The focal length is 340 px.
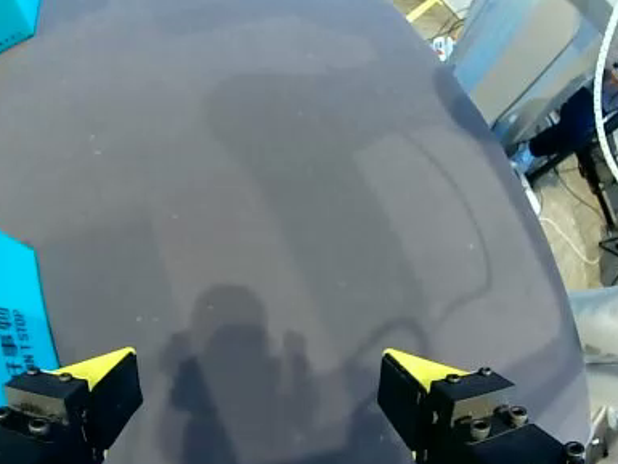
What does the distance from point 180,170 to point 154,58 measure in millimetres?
191

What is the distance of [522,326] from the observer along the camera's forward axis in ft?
1.23

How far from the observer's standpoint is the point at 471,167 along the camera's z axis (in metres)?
0.43

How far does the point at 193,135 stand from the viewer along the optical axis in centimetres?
36.2

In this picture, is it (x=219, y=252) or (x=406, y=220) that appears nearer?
(x=219, y=252)

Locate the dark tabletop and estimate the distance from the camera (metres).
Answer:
[281,154], 0.376 metres

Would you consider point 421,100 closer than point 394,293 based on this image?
No

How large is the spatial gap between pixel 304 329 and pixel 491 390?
263mm

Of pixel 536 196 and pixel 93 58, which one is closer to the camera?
pixel 93 58

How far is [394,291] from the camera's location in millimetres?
353

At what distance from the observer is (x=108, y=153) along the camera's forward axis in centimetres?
33.4

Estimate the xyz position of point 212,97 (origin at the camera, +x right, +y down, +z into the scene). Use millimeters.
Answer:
(-115, -167, 383)

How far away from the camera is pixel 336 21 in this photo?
0.48m

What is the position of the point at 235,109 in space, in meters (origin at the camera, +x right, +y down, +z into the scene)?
(-0.086, -0.147, 0.383)

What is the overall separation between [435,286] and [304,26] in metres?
0.41

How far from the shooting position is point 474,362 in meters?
0.35

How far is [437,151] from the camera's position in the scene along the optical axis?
426mm

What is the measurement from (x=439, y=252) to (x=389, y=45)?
0.34 meters
